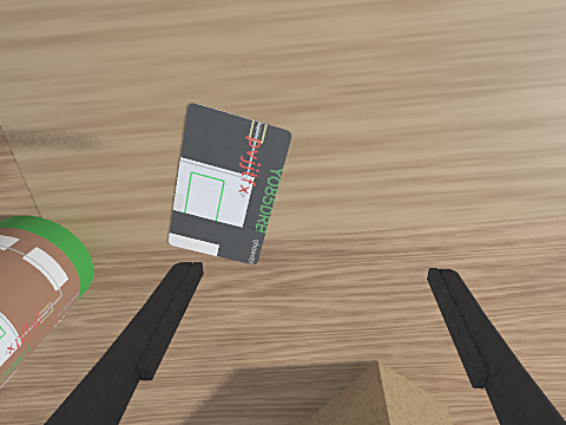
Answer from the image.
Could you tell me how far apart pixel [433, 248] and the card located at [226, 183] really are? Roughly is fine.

around 0.13 m

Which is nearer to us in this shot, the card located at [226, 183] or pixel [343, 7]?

pixel [343, 7]

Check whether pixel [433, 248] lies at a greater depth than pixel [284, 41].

yes

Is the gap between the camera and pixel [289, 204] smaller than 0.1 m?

no

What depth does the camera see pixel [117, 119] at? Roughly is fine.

around 0.20 m

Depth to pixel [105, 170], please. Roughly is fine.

around 0.22 m

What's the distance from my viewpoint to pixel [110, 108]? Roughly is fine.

around 0.20 m

